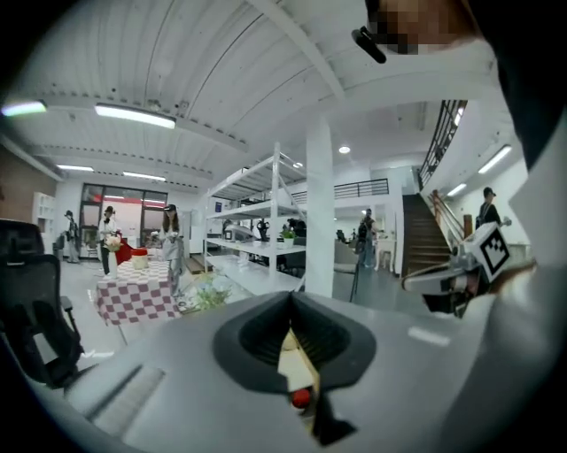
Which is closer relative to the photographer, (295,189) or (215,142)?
(215,142)

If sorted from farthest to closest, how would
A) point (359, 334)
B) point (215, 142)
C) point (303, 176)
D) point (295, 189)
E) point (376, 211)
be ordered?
point (295, 189) > point (376, 211) > point (215, 142) > point (303, 176) > point (359, 334)

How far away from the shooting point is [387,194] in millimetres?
5427

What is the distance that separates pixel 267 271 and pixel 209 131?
2.45m

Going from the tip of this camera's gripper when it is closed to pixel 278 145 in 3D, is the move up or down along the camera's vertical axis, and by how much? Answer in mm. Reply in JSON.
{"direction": "up", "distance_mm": 777}

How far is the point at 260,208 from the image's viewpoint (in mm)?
1211

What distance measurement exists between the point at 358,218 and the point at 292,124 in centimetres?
578.9

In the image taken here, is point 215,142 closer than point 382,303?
No

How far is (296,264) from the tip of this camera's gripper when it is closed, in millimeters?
1723

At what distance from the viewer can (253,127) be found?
1900mm

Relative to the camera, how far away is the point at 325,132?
1.39 meters

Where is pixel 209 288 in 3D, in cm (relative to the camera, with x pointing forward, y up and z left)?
(40.9, -22.5, 27.3)

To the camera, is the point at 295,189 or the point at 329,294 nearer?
the point at 329,294

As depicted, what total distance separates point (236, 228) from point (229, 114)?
1.73 meters

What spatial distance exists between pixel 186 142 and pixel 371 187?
7283mm

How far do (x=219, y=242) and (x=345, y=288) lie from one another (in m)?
2.09

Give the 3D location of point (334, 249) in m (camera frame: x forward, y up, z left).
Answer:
(1.398, -0.268, -0.522)

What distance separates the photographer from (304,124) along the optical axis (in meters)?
1.58

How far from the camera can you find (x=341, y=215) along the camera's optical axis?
6.65 m

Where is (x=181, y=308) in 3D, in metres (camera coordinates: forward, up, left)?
(0.868, -0.722, 0.915)

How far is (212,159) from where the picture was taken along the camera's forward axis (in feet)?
9.24

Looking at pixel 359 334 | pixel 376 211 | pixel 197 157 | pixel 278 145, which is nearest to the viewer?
pixel 359 334

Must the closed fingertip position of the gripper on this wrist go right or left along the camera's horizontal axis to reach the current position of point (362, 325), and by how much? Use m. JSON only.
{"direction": "right", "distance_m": 0.029}

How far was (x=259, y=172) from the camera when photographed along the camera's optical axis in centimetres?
144.4

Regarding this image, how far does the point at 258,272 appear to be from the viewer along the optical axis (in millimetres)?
1764

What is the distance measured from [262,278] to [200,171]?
140.50 inches

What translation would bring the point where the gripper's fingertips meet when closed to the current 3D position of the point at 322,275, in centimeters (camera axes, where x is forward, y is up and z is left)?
(117.0, -45.5, -35.0)
